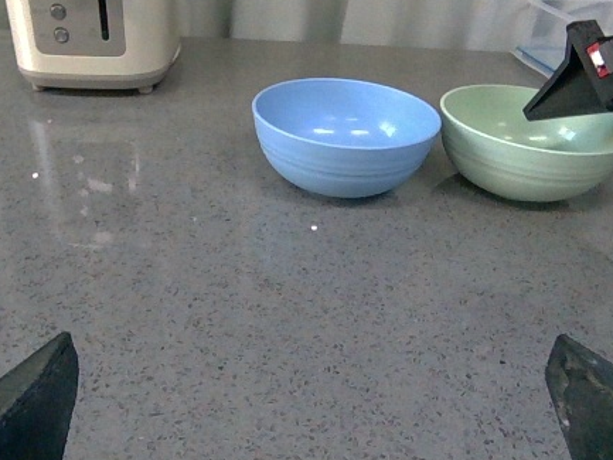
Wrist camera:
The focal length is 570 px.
**Along the gripper's forward direction, how far do the fingertips have left to the small red-and-white label? Roughly is fine.**
30 centimeters

**In this picture, the small red-and-white label is left of the gripper or right?**
right

